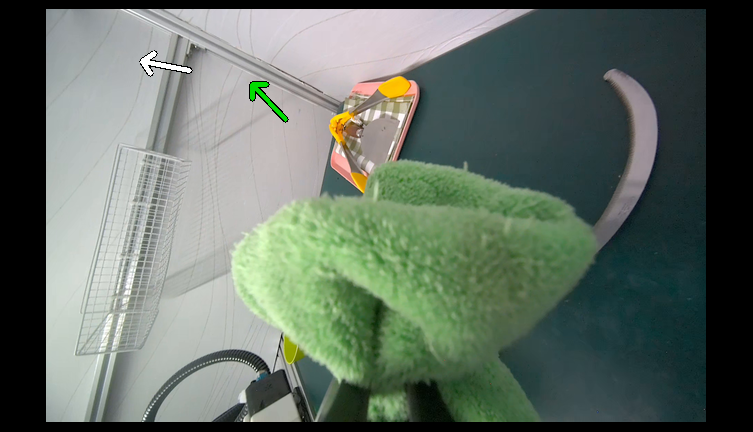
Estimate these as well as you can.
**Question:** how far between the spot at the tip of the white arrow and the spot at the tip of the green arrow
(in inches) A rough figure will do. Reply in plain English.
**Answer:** Estimated: 8 inches.

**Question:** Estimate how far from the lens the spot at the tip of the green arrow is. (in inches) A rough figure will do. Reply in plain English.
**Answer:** 25 inches or so.

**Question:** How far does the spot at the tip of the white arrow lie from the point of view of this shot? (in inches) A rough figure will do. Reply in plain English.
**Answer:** Approximately 20 inches.

